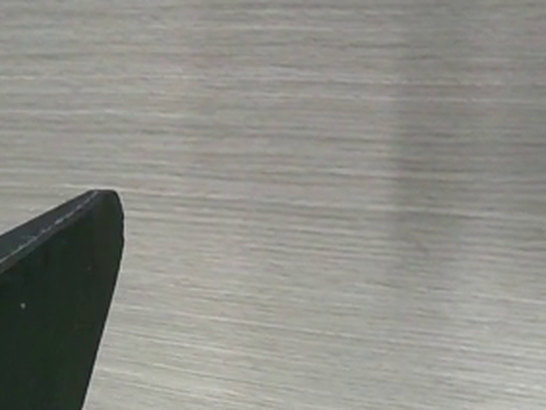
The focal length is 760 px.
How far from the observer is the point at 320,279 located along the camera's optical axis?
32.1 centimetres

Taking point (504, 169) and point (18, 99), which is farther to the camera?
point (18, 99)

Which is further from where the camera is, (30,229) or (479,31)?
(479,31)

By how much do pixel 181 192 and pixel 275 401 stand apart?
0.324 feet

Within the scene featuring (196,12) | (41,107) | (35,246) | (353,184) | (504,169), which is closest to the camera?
(35,246)

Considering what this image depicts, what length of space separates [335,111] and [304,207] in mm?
43

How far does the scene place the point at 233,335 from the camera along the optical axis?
33.8 cm

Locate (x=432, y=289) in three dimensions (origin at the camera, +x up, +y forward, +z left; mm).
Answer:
(-33, 301, -64)

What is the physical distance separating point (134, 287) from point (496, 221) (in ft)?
0.545

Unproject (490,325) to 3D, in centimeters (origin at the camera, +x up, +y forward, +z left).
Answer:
(-4.7, 29.3, -8.4)

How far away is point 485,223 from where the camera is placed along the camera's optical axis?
291 millimetres

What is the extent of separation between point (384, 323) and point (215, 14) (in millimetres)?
153

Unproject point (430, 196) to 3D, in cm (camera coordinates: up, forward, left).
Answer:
(0.4, 30.0, -6.3)

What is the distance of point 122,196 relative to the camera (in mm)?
358

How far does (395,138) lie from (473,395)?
0.343 feet

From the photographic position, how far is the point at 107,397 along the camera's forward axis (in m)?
0.366

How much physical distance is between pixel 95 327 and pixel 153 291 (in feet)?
0.696

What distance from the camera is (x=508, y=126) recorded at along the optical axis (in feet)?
0.938

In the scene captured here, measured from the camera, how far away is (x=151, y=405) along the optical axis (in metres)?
0.356

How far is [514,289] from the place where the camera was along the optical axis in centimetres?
28.8

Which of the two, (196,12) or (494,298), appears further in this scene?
(196,12)

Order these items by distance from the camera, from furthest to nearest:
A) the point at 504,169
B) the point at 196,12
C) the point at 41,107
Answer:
the point at 41,107, the point at 196,12, the point at 504,169

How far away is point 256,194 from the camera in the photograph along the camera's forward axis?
0.331 m
